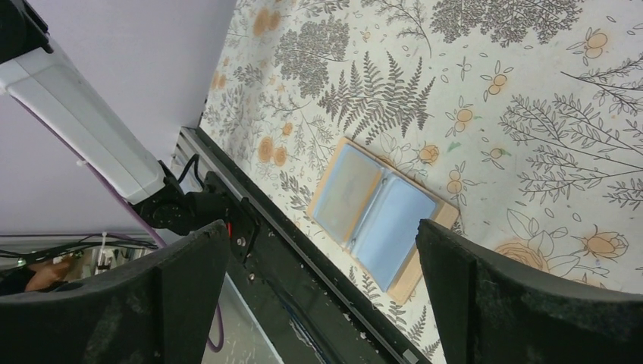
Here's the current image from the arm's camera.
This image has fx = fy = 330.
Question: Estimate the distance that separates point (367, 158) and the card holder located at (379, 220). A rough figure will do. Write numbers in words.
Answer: Sixty-four millimetres

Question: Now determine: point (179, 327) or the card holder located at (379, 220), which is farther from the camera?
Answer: The card holder located at (379, 220)

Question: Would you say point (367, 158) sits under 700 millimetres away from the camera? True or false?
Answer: True

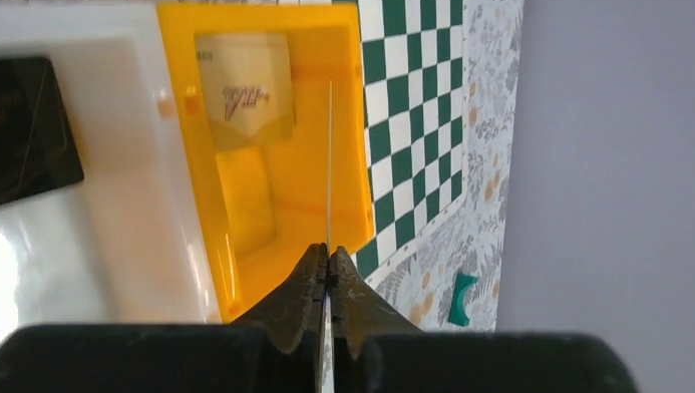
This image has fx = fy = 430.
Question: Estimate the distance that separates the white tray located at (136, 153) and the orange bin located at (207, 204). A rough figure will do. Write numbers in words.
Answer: Thirty-two millimetres

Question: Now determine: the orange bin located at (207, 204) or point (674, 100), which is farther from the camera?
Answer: Point (674, 100)

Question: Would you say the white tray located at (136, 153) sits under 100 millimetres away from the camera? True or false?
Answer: False

